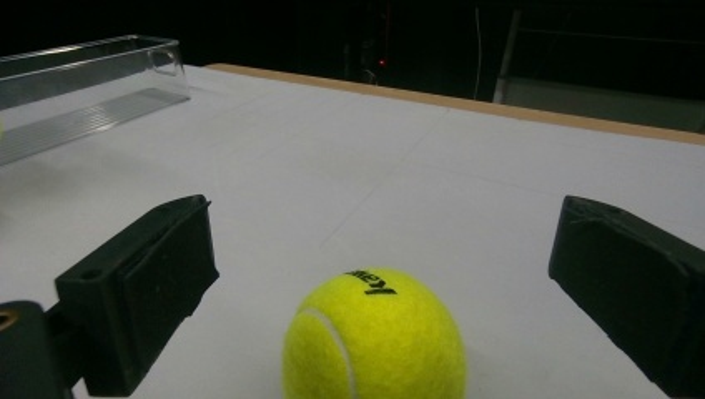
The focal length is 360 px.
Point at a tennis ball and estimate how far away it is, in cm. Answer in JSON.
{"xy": [373, 341], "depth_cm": 10.3}
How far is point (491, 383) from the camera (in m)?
0.157
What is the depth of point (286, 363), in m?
0.117
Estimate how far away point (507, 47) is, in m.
1.455
